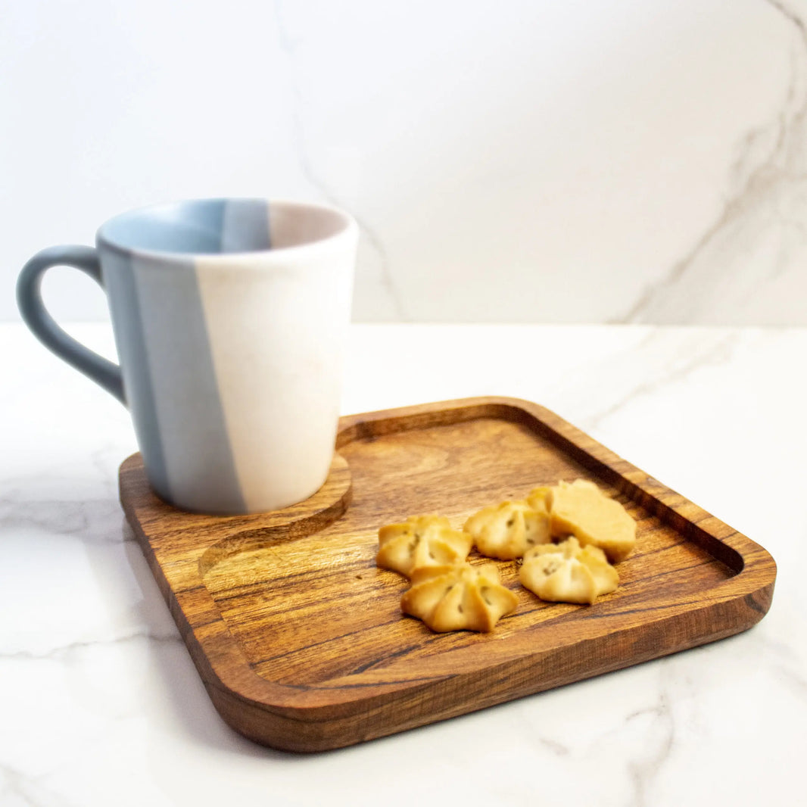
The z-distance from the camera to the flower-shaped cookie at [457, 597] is 45.2 centimetres.
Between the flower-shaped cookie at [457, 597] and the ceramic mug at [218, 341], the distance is 11.1 centimetres.
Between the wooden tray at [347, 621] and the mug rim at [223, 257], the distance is 12.0 centimetres.
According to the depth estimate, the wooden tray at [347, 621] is 46.1 centimetres from the camera.
